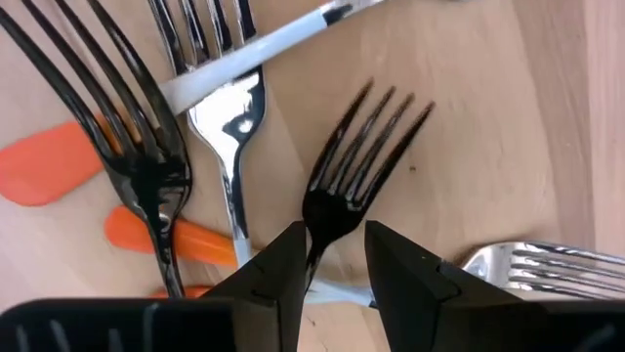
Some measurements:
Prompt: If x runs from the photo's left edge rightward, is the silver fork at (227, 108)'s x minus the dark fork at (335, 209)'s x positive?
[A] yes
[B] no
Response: B

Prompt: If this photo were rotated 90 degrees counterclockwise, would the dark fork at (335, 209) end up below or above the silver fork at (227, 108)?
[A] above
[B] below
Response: A

